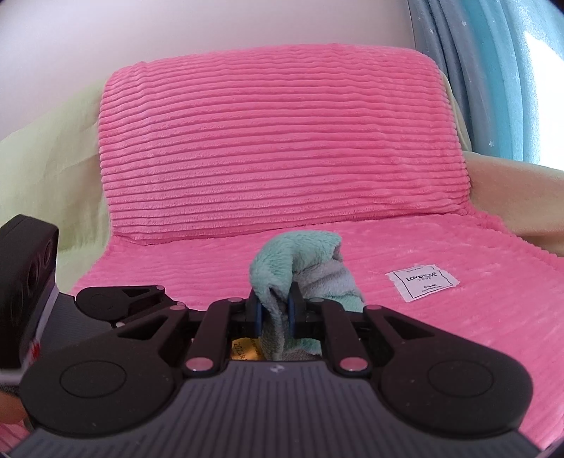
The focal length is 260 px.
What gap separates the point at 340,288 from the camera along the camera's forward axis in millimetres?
136

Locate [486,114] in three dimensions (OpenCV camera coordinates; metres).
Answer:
(0.575, -0.310, 0.503)

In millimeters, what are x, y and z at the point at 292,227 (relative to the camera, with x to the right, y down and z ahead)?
(31, -2, 542)

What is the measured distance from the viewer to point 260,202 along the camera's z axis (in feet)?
1.72

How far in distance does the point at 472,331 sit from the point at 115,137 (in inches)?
27.92

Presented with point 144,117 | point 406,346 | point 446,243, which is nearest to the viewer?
point 406,346

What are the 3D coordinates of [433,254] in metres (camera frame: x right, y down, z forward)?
(0.246, 0.042, 0.364)

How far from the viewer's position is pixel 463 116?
590mm

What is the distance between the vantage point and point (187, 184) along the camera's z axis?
512mm

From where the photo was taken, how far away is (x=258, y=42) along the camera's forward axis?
0.69 m

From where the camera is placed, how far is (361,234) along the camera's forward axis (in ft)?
1.59

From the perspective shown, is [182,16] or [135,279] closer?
[135,279]

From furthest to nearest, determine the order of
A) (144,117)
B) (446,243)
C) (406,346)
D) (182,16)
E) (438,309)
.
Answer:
(182,16), (144,117), (446,243), (438,309), (406,346)

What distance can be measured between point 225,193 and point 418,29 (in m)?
0.85

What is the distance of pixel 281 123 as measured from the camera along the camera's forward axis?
0.50 metres

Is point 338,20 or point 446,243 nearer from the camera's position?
point 446,243

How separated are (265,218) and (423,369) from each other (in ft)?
1.61

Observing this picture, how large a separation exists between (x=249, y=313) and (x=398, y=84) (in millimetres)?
626

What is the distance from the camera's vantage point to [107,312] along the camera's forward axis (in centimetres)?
15.4

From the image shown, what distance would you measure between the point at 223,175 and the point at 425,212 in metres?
0.45

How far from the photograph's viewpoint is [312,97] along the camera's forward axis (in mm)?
497

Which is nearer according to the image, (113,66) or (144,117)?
(144,117)

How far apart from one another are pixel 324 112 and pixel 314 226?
0.23 m
